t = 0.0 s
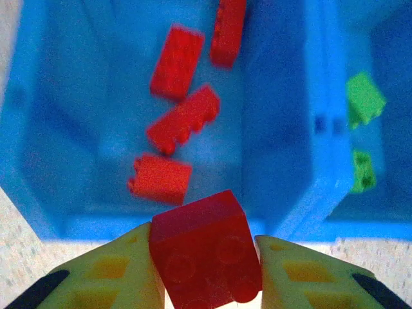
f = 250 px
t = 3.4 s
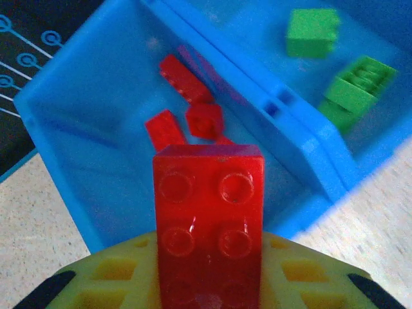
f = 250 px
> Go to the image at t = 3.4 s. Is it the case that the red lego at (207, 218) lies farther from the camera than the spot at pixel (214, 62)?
no
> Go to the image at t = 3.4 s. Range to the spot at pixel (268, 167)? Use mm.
Somewhere near 244 mm.
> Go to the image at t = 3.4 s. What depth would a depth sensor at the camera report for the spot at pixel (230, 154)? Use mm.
Roughly 66 mm.
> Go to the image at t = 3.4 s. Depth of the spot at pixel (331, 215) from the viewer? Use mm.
Roughly 223 mm from the viewpoint.
